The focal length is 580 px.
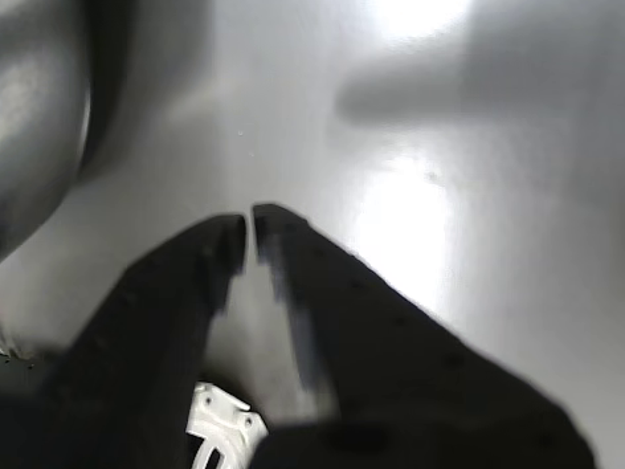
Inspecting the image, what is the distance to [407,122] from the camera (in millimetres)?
130

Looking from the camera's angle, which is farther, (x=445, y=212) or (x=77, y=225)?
(x=77, y=225)

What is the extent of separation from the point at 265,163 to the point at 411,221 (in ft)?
0.142

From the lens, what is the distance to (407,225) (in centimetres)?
14.6

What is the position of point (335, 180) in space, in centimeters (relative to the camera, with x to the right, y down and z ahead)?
(0.6, -1.4, 15.0)

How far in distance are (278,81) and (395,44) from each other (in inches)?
1.34

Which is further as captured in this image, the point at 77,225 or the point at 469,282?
the point at 77,225

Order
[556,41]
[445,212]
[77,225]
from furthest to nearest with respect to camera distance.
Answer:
[77,225]
[445,212]
[556,41]

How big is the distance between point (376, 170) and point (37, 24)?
0.097 meters

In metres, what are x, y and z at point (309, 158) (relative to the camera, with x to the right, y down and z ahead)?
(-0.001, -0.020, 0.150)

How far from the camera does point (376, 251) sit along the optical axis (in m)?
0.156

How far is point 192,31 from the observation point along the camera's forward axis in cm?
14.3

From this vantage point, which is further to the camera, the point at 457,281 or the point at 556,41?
the point at 457,281

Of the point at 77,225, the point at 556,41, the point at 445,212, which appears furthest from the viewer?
the point at 77,225

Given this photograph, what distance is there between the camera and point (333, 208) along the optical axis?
0.510 ft

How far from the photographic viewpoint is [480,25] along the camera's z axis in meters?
0.108

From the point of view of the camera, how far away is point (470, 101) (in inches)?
4.68

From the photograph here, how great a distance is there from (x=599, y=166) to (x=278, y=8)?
0.082 m

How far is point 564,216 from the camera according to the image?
12.2 cm

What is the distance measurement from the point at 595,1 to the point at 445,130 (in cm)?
4.8

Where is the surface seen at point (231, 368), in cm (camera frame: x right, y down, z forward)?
(-3.3, 5.4, 22.5)

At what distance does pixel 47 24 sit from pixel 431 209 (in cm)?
11.2

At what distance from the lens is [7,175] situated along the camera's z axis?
135 mm
